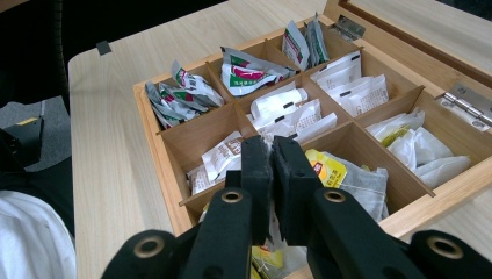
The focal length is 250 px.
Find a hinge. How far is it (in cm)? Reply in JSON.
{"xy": [347, 28], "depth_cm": 26.7}
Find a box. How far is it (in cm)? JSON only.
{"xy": [422, 74], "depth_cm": 21.2}
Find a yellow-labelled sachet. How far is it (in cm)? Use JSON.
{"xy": [330, 170], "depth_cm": 18.1}
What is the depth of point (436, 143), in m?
0.195
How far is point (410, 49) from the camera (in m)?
0.217
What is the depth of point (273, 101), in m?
0.229
